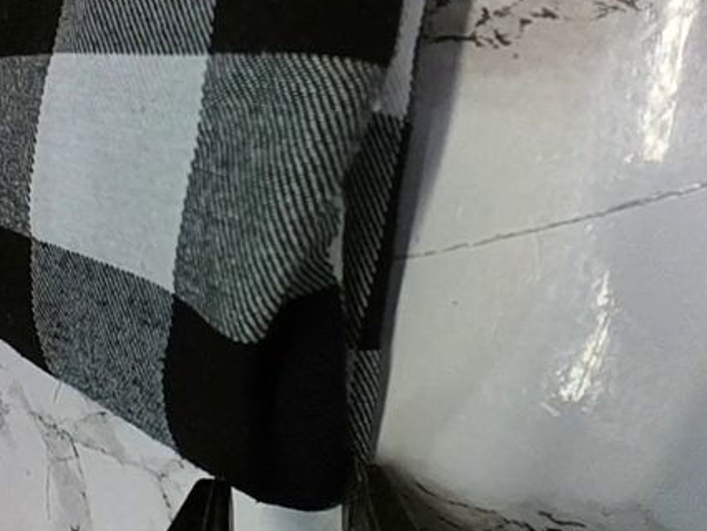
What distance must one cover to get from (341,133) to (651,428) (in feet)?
0.206

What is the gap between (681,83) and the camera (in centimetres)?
7.1

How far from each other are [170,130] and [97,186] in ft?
0.066

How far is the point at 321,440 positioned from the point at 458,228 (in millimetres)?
41

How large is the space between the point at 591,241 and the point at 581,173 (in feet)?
0.033

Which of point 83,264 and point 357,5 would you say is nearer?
point 357,5

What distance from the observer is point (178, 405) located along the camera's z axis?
0.091 metres

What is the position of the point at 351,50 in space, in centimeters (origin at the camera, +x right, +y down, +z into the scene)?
(0.0, -2.8, 7.1)

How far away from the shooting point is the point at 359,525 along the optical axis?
90mm

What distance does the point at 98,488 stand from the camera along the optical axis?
14.7cm

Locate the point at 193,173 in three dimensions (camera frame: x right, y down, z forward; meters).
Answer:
(-0.024, -0.014, 0.083)

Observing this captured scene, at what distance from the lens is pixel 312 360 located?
0.288 feet

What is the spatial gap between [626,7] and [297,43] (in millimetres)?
50

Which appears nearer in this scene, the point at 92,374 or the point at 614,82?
the point at 614,82

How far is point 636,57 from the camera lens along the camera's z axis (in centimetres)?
7.4

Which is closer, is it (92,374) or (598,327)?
(598,327)

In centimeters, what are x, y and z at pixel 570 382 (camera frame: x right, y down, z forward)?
(3.3, 1.8, 8.3)

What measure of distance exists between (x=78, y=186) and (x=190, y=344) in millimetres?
37

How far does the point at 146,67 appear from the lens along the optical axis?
0.085 m

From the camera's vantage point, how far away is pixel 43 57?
96mm

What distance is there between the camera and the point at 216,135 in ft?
0.262
